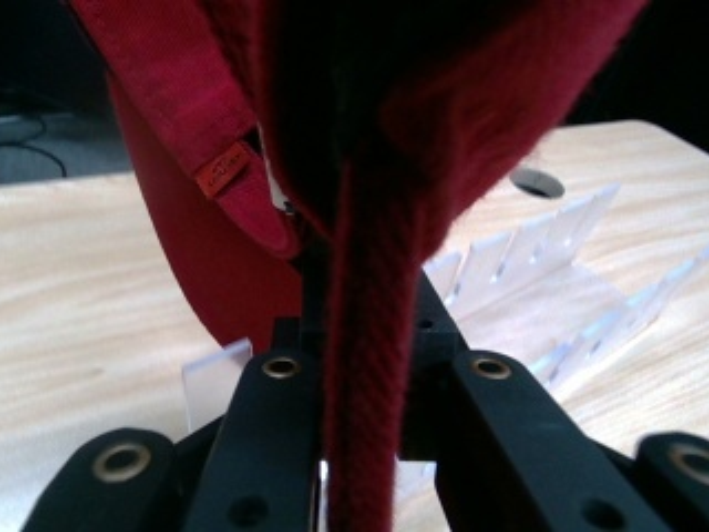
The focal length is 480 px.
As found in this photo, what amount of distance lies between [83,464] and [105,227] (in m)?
0.288

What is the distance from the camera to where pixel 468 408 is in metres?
0.067

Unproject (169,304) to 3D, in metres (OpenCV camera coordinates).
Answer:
(-0.107, 0.022, 0.267)

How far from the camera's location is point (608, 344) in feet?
0.896

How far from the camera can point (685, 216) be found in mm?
445

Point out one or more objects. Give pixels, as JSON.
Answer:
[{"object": "cloth", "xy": [417, 100]}]

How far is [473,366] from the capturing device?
0.075 m

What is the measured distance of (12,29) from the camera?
1338 millimetres

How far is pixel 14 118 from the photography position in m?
1.503

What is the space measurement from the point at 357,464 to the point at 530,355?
25.4cm

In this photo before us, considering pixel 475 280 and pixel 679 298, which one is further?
pixel 679 298

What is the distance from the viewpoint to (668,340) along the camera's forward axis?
0.322 metres

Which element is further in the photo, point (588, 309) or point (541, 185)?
point (541, 185)

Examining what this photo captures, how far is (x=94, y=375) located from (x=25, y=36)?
159.4 centimetres

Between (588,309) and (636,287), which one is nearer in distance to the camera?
(588,309)

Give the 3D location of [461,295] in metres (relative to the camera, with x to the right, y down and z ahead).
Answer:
(0.060, 0.017, 0.279)

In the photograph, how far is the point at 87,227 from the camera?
0.983ft

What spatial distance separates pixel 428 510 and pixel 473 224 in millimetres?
224
